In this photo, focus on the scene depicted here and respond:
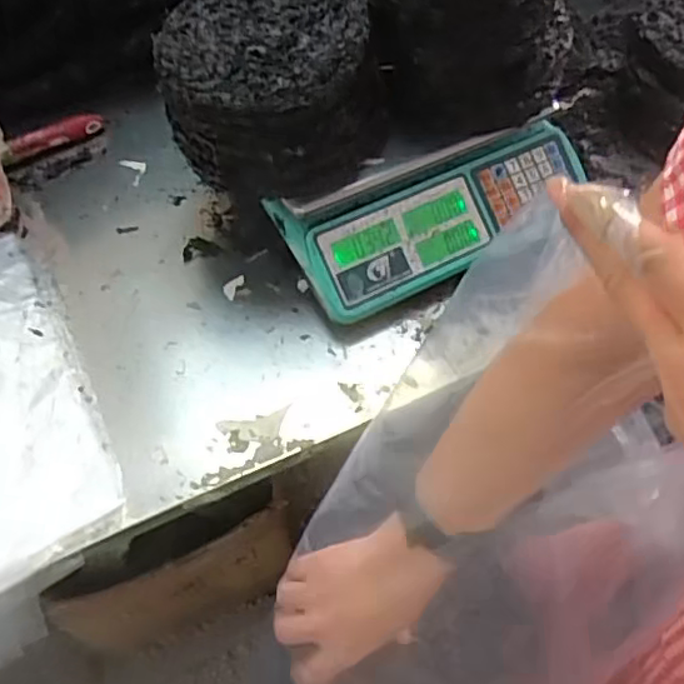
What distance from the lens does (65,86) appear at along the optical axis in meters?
0.882

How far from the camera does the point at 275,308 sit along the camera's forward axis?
750mm

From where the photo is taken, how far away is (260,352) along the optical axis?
0.721m

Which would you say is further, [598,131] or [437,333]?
[598,131]

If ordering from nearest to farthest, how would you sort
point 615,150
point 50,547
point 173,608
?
point 50,547 → point 615,150 → point 173,608

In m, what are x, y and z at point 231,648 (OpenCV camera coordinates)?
(-0.169, 0.470, 1.162)

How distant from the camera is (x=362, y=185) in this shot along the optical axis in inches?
27.62

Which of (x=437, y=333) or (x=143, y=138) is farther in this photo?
(x=143, y=138)

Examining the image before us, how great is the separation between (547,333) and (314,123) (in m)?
0.376

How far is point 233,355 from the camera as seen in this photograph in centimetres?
71.9

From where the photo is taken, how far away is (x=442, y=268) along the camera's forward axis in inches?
28.55

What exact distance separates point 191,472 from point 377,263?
10.26 inches

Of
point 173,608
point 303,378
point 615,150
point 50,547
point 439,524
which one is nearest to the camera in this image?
point 439,524

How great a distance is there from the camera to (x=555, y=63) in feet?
2.316

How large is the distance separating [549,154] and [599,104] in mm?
223

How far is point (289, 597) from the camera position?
21.44 inches

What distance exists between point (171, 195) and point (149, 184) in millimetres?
38

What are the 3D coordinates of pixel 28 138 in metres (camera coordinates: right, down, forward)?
(-0.373, -0.243, 0.848)

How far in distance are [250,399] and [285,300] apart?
0.120 metres

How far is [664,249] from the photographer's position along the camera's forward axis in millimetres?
236

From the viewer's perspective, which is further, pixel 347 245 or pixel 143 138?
pixel 143 138

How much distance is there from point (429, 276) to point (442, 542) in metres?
0.352

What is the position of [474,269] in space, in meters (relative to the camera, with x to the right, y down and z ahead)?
(0.136, -0.075, 0.729)
